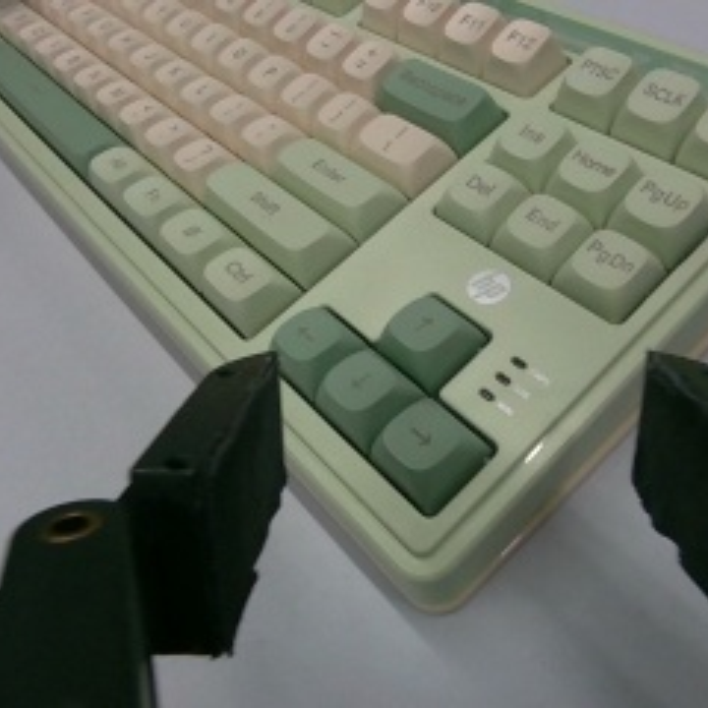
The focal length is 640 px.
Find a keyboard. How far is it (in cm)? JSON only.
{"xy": [606, 367], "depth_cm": 13.2}
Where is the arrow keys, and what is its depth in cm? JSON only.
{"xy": [382, 399], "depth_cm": 13.1}
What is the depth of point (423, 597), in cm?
12.6
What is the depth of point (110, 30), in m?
0.245
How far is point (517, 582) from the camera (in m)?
0.135
